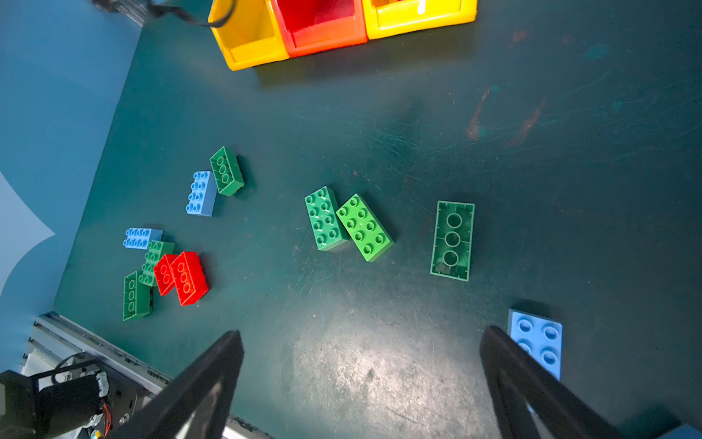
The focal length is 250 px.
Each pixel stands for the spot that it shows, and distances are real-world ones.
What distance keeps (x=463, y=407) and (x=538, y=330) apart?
3.52 inches

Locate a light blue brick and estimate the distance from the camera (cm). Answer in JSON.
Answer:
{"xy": [539, 338], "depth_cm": 18.7}

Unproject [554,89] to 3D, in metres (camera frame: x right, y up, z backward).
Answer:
(0.194, 0.102, -0.235)

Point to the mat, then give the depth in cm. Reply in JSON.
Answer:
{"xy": [379, 113], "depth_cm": 30.4}

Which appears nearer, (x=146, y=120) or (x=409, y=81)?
(x=409, y=81)

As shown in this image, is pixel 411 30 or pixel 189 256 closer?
pixel 411 30

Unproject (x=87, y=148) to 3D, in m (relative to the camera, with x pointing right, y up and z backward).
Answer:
(-0.598, 0.117, -0.555)

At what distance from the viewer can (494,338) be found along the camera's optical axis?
87 mm

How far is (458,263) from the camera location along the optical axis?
21.8 centimetres

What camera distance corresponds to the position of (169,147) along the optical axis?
46.2cm

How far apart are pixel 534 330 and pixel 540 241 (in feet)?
0.228

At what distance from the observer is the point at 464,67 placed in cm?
27.4

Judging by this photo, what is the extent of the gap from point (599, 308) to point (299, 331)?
0.901ft

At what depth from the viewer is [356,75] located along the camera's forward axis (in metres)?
0.330

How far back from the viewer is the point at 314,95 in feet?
1.153

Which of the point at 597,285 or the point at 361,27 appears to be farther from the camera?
the point at 361,27

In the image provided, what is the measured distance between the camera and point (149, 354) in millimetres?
369

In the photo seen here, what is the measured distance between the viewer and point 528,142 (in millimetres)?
234

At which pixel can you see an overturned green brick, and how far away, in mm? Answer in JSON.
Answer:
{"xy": [452, 240], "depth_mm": 224}

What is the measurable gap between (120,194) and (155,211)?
0.131 meters
